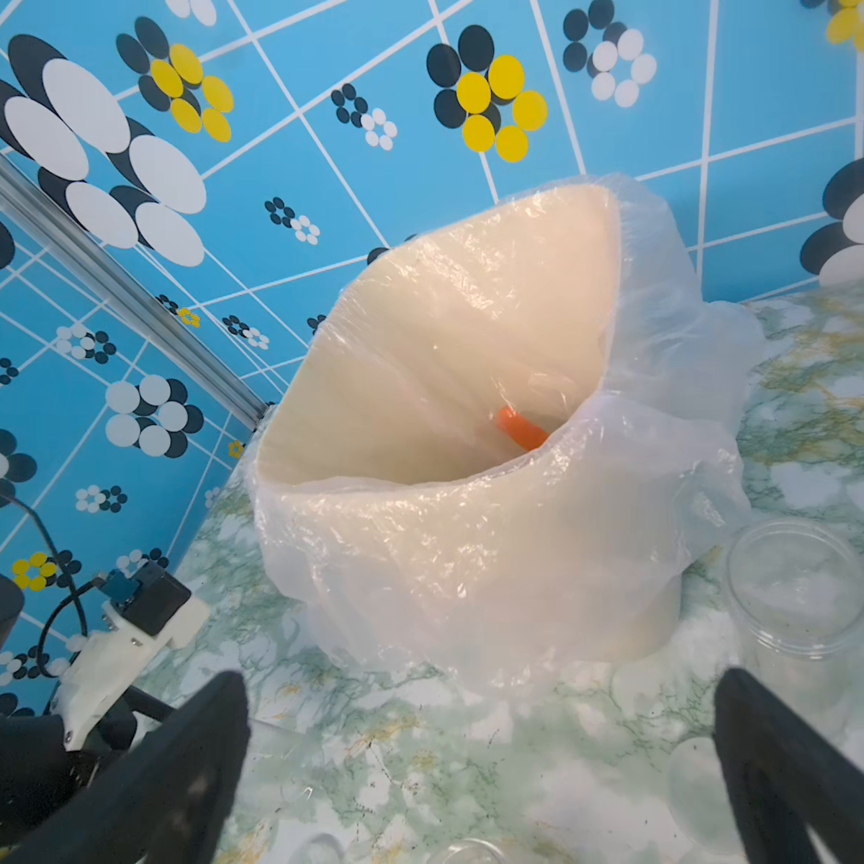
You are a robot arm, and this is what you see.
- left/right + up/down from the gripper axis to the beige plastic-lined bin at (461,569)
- Move the gripper 0.4 cm left and 4.6 cm down.
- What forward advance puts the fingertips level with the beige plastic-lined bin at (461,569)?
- Close to 8.5 cm.
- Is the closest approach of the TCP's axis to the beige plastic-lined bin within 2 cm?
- no
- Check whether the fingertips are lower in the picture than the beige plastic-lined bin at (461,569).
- Yes.
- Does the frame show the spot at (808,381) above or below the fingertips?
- In the frame, the spot at (808,381) is above the fingertips.
